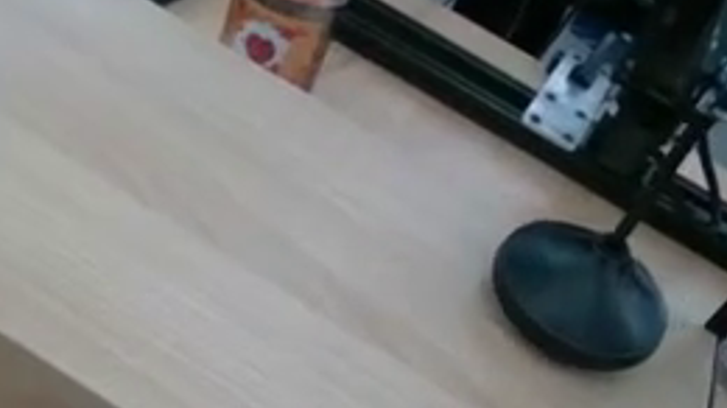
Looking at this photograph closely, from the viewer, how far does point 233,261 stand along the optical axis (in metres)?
0.30

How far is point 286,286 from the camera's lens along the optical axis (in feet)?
0.98

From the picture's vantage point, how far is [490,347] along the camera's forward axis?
31.4 cm

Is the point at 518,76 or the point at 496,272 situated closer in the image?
the point at 496,272

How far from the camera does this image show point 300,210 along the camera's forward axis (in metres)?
0.33

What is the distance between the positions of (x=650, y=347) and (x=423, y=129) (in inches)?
16.18

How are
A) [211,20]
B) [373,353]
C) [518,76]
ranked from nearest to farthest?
1. [373,353]
2. [211,20]
3. [518,76]

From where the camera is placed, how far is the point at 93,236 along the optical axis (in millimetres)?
282

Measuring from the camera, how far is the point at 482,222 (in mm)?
374

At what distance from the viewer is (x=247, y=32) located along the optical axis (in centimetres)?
62.4

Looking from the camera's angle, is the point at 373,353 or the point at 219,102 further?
the point at 219,102

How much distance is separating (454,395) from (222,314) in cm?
7.9

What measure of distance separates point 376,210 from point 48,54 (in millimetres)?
139

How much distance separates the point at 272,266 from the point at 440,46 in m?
0.53

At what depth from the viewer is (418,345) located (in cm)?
30.2

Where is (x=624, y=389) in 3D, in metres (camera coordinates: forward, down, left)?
(0.324, 0.067, -0.094)

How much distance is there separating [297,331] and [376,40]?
0.52m

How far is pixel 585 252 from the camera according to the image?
35.2cm

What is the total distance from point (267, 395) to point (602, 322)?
0.435 ft

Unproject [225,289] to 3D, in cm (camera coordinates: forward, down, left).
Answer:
(28.7, 2.8, 4.4)

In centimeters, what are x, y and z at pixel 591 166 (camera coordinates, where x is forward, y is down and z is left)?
(74.2, -2.9, -18.2)

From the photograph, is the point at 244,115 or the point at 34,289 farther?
the point at 244,115

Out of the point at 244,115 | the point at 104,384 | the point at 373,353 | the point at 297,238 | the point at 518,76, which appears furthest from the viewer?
the point at 518,76
